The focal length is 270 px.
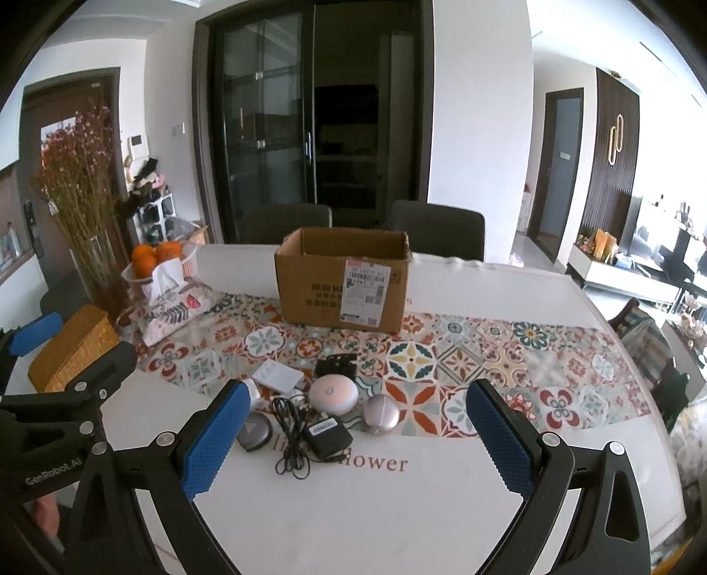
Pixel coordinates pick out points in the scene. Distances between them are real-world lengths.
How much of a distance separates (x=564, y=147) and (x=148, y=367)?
14.504 ft

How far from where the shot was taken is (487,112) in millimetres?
1109

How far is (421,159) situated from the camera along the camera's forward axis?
1.353 m

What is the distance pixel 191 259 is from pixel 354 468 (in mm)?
690

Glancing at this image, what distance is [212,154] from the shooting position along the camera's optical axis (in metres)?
1.545

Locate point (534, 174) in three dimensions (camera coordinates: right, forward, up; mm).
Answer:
(2394, 2806, 1761)

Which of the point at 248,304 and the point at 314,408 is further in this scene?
the point at 248,304

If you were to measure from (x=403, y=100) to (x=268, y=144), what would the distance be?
916mm

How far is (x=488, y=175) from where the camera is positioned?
1329mm

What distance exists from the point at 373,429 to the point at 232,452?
202 millimetres

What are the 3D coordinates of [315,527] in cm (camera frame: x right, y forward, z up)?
(-4.9, 23.7, -26.0)

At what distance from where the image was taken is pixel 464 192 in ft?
4.654

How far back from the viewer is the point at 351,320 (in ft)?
1.673

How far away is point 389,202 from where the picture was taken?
5.719 ft

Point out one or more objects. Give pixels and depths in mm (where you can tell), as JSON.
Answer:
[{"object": "silver ball", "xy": [382, 414], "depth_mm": 346}, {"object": "grey round disc", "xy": [255, 431], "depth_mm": 317}, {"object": "white flat box", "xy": [279, 376], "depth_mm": 410}, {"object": "black clip", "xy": [337, 365], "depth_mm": 419}, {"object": "wicker box", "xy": [71, 350]}, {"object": "open cardboard box", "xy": [343, 279], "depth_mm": 462}]

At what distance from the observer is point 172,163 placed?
4.948ft

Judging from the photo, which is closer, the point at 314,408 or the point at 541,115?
the point at 314,408

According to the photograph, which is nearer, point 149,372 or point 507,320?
point 149,372
